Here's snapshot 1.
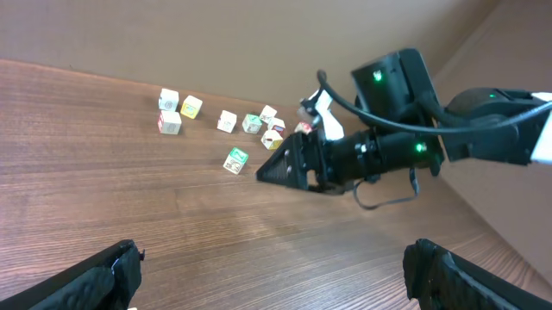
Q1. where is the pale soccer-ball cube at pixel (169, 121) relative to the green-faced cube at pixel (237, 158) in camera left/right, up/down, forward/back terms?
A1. left 11.3 centimetres, up 6.3 centimetres and back 1.0 centimetres

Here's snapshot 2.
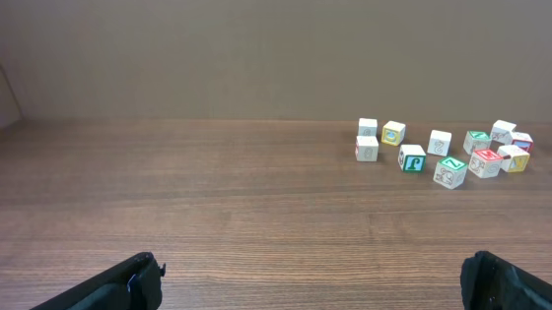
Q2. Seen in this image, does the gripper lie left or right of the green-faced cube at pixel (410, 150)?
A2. left

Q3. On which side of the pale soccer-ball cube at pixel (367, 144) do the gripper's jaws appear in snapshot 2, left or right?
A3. left

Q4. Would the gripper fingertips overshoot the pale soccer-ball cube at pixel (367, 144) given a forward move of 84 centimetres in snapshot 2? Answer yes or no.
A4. yes

